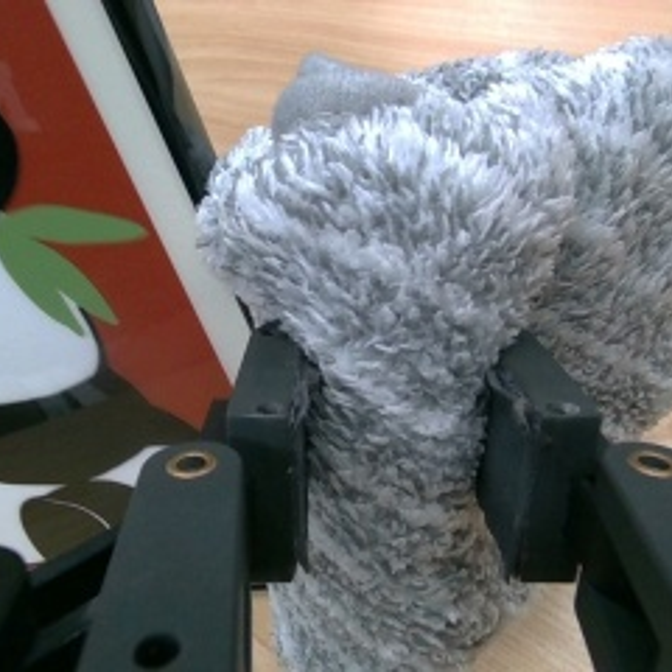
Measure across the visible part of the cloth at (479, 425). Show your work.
Real size: about 9.0 cm
Edge pixels: (458, 62), (492, 630)
Apparent size = sqrt((492 - 458)^2 + (630 - 62)^2) = 569 px
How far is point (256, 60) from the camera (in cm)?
35.6
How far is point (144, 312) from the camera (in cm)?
12.1
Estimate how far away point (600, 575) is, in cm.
7.0
